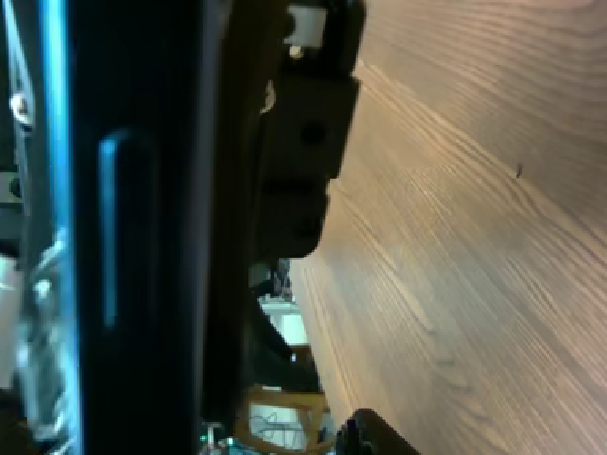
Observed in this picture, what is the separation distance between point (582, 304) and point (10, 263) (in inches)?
12.36

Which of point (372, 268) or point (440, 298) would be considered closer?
point (440, 298)

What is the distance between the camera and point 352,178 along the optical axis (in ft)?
2.277

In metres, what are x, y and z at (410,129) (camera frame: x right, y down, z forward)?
(0.110, -0.101, 0.551)

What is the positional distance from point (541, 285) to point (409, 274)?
0.588 feet

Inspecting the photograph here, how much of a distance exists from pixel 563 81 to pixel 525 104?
0.113 feet

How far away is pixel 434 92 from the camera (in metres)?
0.509

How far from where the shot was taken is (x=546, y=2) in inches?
14.85

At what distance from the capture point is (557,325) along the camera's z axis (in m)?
0.338

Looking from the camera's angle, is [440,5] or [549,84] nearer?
[549,84]

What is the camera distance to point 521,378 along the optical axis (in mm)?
364

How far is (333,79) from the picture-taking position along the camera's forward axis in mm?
129

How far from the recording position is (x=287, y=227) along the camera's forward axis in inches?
5.23

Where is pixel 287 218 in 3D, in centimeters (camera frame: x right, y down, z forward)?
(-0.4, -0.2, 13.2)

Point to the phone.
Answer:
(128,279)

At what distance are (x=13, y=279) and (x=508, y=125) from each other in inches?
13.92

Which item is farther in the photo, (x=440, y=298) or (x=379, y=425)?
(x=440, y=298)

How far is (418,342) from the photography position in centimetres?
49.3
